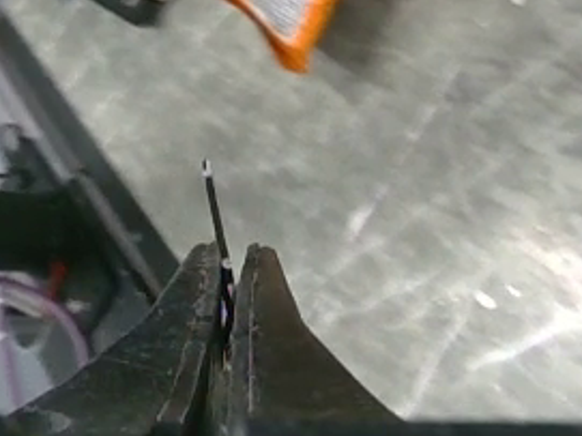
**Checking: how far is the surface at [245, 48] from my camera right now, in centimetres?**
The surface at [245, 48] sits about 53.4 cm away.

**How distant is the surface at [372, 140] from the surface at [82, 215], in centimetres?**
Just about 29.1 cm.

**I'd like to know which is nearer the camera: the surface at [381, 381] or the surface at [151, 359].**
The closer one is the surface at [151, 359].

**What distance separates the surface at [127, 121] from the camera, in centimetres?**
The camera is 62.5 cm from the surface at [127, 121].

